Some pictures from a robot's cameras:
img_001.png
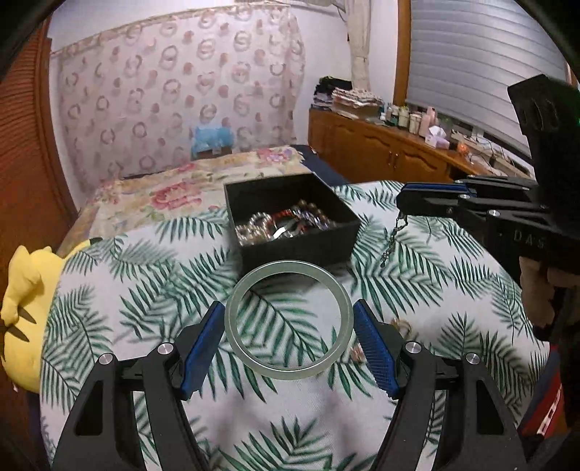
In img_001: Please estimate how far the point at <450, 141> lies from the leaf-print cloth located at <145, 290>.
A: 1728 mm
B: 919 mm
A: 1728 mm

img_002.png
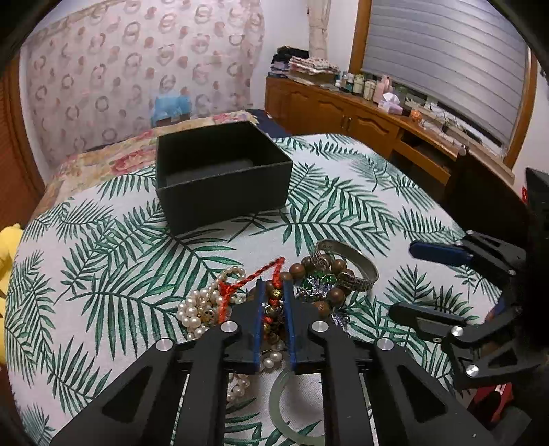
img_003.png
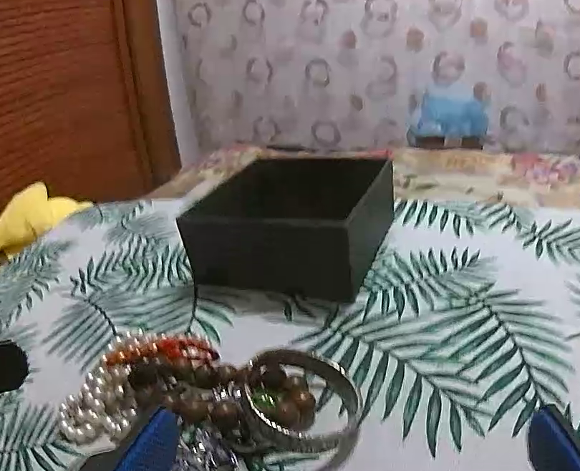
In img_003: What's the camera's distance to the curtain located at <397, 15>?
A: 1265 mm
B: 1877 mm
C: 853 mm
B: 1877 mm

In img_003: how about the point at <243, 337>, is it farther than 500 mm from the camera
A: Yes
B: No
B: No

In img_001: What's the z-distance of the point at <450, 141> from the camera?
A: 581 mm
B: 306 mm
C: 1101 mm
C: 1101 mm

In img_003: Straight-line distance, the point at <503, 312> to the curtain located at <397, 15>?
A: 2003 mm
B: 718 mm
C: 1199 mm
A: 2003 mm

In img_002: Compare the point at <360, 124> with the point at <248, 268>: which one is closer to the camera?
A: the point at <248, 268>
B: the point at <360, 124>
A: the point at <248, 268>

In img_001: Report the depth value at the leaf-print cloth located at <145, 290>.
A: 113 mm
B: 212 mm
B: 212 mm

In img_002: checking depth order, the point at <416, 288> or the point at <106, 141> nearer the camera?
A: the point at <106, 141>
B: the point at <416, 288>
B: the point at <416, 288>

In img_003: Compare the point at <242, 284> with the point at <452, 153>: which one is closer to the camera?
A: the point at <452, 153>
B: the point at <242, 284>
B: the point at <242, 284>

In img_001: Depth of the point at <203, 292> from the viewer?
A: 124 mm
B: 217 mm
B: 217 mm

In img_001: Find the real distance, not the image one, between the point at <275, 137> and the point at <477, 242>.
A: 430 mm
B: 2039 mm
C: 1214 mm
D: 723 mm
B: 2039 mm

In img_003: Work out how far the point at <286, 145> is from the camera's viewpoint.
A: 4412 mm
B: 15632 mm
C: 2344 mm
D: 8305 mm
C: 2344 mm

